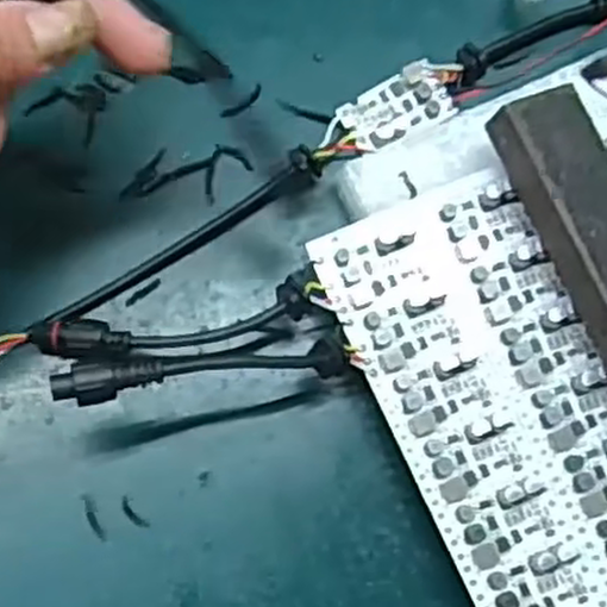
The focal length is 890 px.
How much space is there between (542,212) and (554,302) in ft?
0.10

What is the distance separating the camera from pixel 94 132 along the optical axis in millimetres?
325

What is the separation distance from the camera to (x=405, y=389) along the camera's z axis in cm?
29.6

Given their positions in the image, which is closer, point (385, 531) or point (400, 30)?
point (385, 531)

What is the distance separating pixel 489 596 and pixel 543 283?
10.7cm

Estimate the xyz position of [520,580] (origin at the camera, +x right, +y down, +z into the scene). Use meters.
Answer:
(0.071, 0.090, 0.285)

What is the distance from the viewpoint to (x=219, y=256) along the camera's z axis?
32.2 centimetres

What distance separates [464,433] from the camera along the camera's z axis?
11.60 inches

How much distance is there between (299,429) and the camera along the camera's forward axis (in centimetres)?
30.5

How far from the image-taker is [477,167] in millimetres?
323

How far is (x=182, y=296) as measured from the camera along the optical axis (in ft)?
1.03

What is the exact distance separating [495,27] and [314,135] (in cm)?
8.0

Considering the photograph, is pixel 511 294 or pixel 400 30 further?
pixel 400 30

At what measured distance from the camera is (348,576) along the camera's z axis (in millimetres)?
295

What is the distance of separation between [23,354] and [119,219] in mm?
60

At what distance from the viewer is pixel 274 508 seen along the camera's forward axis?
29.8cm

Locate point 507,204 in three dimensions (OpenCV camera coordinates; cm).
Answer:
(7.0, -3.3, 31.8)

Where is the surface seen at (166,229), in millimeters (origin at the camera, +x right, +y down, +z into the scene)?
(-50, -26, 322)

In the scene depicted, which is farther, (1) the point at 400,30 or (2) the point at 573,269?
(1) the point at 400,30

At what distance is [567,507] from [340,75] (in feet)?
0.57

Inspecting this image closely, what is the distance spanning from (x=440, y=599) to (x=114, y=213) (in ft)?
0.58
